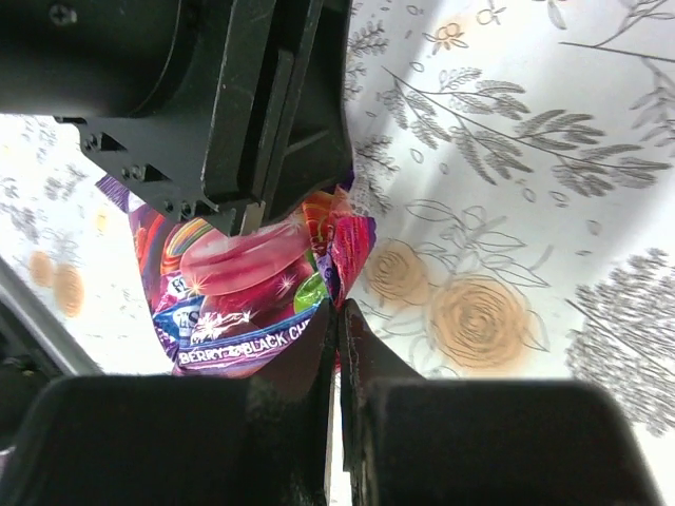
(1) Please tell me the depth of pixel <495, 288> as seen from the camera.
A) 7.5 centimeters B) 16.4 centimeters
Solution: B) 16.4 centimeters
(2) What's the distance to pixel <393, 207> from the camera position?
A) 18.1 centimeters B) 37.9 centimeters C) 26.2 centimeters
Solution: A) 18.1 centimeters
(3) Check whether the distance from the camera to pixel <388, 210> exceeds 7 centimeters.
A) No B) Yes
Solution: B) Yes
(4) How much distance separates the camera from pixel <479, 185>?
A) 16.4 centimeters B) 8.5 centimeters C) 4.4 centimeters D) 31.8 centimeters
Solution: A) 16.4 centimeters
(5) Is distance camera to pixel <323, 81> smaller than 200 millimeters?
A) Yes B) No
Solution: A) Yes
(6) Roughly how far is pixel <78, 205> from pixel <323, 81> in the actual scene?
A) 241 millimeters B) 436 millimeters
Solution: A) 241 millimeters
